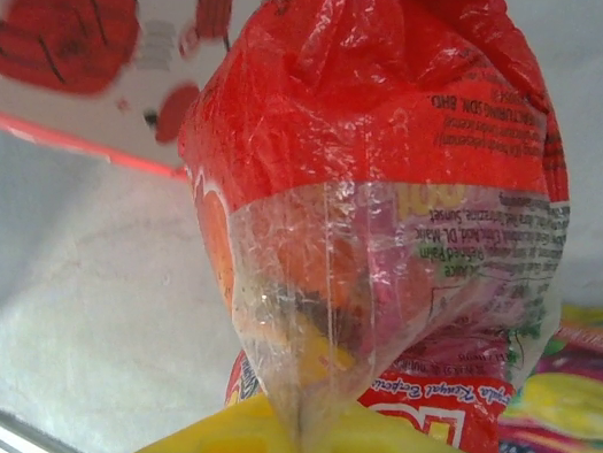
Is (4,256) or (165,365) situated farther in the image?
(4,256)

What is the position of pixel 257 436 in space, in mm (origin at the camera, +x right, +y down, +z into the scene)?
(-7, 33, 70)

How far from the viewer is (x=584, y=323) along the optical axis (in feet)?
0.827

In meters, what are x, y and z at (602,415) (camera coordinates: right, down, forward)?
(0.154, 0.097, 0.230)

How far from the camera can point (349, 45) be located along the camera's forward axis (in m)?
0.094

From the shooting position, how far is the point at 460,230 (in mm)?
93

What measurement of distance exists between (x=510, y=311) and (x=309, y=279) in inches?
2.39

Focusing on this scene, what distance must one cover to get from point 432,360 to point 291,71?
7.5 centimetres

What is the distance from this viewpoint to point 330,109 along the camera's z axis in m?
0.089

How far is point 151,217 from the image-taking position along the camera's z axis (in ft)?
1.183

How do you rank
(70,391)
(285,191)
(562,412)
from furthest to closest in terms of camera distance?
(70,391), (562,412), (285,191)

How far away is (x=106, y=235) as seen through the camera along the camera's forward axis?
37.2 cm

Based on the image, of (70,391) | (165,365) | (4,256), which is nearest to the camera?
(165,365)

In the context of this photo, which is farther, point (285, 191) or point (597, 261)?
point (597, 261)

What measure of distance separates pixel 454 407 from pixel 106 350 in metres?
0.328

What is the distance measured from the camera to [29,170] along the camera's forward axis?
1.317 feet

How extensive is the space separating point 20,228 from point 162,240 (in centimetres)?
15.1

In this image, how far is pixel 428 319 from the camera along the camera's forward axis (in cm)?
8.9

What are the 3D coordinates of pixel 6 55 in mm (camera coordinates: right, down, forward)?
(-97, -56, 146)

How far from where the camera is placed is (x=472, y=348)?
4.42 inches

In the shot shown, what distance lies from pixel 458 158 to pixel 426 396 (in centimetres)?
5.8

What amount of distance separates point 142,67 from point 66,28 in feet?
0.150
